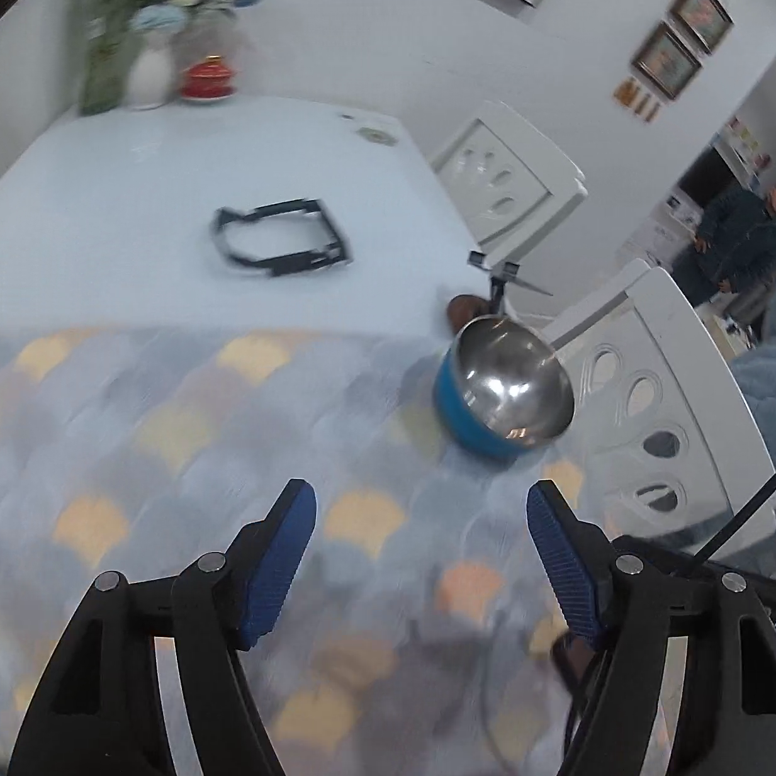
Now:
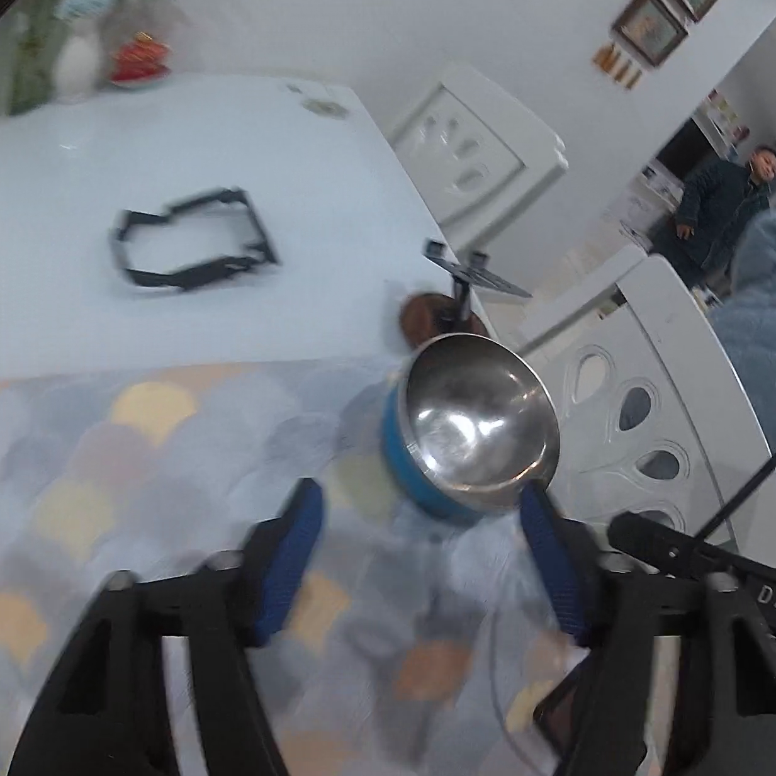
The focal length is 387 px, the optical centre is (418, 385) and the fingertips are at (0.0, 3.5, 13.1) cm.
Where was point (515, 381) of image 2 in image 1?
[536, 353]
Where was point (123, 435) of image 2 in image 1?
[225, 375]
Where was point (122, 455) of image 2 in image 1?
[224, 390]
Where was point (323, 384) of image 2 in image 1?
[389, 352]
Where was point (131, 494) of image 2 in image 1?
[228, 421]
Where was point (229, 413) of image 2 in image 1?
[315, 366]
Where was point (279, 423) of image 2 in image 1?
[356, 376]
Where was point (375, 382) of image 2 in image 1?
[429, 355]
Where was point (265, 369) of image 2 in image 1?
[344, 337]
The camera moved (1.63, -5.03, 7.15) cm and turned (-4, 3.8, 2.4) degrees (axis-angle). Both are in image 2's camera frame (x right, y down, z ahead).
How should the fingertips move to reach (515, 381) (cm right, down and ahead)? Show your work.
Match in image 1: (536, 353)
Lens distortion: small
With the camera's turn undone = (536, 353) rotated by (4, -3.8, -2.4) degrees = (507, 322)
Disparity in y = 322 − 381 = -59 px
Pixels from centre = 322 − 385 = -63 px
Depth = (focal length × move down − pixels from centre × move ahead) / disparity = (387 × (-5.03) − (-63) × 7.15) / (-59) = (-1946.61 − (-450.45)) / (-59) = -1496.16 / (-59) = 25.4 cm
Right of the camera = (x − centre x) × depth / focal length = (515 − 418) × 25.4 / 387 = 6.4 cm
Down from the camera = (y − centre y) × depth / focal length = (381 − 385) × 25.4 / 387 = -0.3 cm
Offset = (right, down, depth) − fingertips = (6.4, -0.3, 25.4) − (0.0, 3.5, 13.1) = (6.4, -3.8, 12.3) cm
Between the fingers? no
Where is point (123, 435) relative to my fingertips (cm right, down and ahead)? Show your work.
Match in image 1: (225, 375)
Lens distortion: too large to triangulate
Depth ≈ 18.3 cm
Right of the camera ≈ -17.8 cm
Down from the camera ≈ 3.0 cm
Offset = (right, down, depth) − fingertips = (-17.8, 3.0, 18.3) − (0.0, 3.5, 13.1) = (-17.8, -0.5, 5.2) cm
Between the fingers? no
